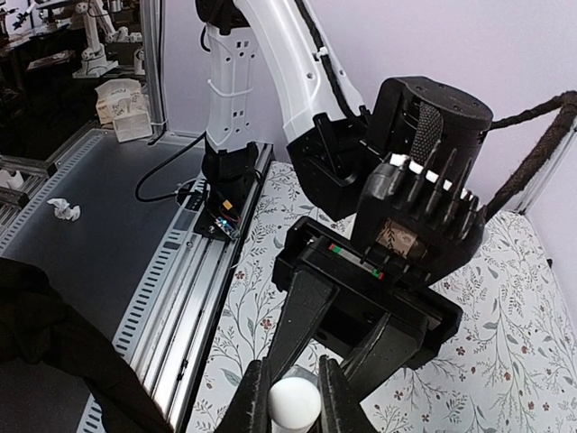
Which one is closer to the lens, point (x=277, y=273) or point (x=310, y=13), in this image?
Point (x=277, y=273).

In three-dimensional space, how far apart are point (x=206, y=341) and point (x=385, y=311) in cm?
33.6 centimeters.

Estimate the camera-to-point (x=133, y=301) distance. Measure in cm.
41.1 centimeters.

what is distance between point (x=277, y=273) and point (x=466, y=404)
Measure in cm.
40.1 centimeters.

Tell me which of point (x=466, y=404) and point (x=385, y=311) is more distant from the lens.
Point (x=466, y=404).

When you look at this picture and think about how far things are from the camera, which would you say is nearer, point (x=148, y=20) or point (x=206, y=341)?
Point (x=206, y=341).

